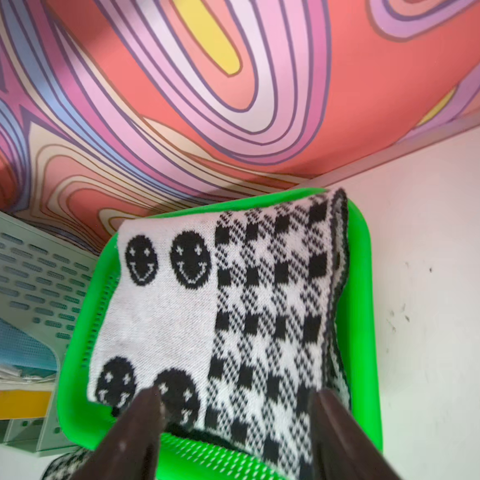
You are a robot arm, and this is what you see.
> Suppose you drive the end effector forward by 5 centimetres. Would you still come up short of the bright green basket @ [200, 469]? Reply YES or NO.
YES
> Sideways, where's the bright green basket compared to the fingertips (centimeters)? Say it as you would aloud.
left: four centimetres
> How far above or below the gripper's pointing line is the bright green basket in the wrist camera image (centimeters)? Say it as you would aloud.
down: nineteen centimetres
